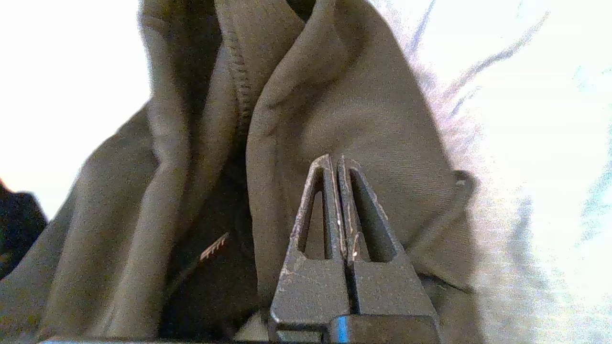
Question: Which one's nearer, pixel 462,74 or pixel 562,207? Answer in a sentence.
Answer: Pixel 562,207 is nearer the lens.

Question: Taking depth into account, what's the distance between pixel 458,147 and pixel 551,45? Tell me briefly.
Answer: Roughly 9.2 centimeters.

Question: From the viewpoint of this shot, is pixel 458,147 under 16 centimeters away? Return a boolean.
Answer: False

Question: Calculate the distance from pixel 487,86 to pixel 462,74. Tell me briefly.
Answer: Estimated: 1.9 centimeters.

